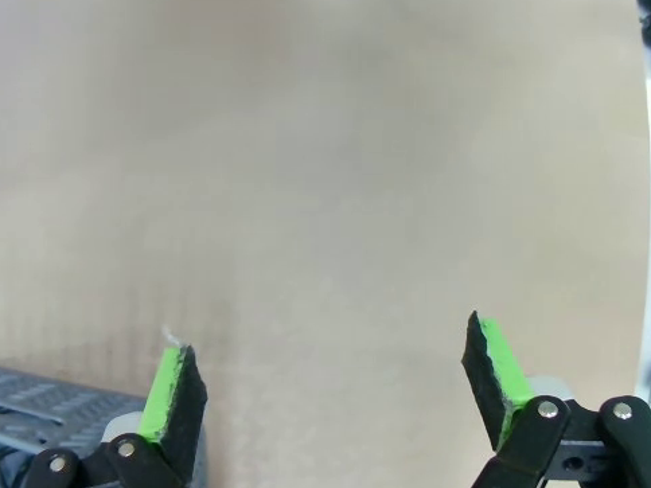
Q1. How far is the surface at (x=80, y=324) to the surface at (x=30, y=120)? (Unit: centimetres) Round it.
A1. approx 15 centimetres

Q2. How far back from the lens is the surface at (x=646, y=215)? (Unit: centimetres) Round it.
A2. Depth: 31 centimetres.

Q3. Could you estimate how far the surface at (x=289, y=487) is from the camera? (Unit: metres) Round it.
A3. I'd estimate 0.29 metres.

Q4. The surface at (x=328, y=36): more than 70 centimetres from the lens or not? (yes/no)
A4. No.

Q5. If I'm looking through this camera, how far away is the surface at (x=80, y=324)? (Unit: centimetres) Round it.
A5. The surface at (x=80, y=324) sits about 30 centimetres away.

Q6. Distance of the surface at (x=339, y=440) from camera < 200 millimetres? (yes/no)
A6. No.

